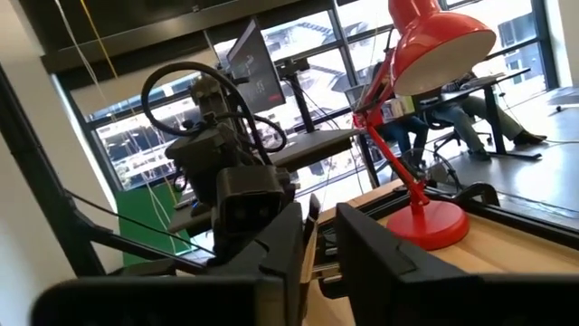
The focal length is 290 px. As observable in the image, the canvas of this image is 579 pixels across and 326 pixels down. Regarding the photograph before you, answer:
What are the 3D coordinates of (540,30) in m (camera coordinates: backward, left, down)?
(-3.859, -3.256, -1.758)

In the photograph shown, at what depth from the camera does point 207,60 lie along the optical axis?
3143mm

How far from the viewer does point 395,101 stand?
237.1 centimetres

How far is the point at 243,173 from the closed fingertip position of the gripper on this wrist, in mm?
136

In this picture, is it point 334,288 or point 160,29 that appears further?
point 160,29

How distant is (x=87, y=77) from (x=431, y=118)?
355.6 centimetres

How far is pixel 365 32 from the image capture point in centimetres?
356.4

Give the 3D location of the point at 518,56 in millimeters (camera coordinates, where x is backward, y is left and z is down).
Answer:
(-3847, -2961, -1406)

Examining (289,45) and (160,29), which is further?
(289,45)

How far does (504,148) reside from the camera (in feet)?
9.735

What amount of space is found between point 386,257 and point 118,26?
354.0cm

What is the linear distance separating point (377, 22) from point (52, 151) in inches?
147.06

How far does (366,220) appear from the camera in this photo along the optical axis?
8.8 cm

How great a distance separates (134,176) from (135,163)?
14.0 cm

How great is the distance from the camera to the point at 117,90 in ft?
9.746

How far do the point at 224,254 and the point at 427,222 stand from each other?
43.9cm

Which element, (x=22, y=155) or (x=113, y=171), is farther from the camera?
(x=113, y=171)

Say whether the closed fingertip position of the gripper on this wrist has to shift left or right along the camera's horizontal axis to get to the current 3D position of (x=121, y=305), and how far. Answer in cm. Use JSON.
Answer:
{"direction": "left", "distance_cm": 3.1}

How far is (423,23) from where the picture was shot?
34.2 cm

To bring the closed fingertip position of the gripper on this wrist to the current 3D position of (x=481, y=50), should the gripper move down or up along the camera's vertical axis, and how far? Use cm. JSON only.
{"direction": "up", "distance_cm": 14.9}

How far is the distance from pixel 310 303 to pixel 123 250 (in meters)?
0.375

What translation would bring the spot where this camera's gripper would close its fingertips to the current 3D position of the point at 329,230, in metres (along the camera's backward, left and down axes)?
(-0.567, -0.068, 0.138)

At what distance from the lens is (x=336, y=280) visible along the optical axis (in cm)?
26.0

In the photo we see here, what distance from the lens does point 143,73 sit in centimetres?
300.9

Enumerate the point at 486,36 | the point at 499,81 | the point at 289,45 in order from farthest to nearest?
the point at 289,45 → the point at 499,81 → the point at 486,36

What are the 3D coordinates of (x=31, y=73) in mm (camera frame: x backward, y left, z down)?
(-2583, 2359, -790)

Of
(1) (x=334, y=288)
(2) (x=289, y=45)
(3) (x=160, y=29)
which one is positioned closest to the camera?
(1) (x=334, y=288)
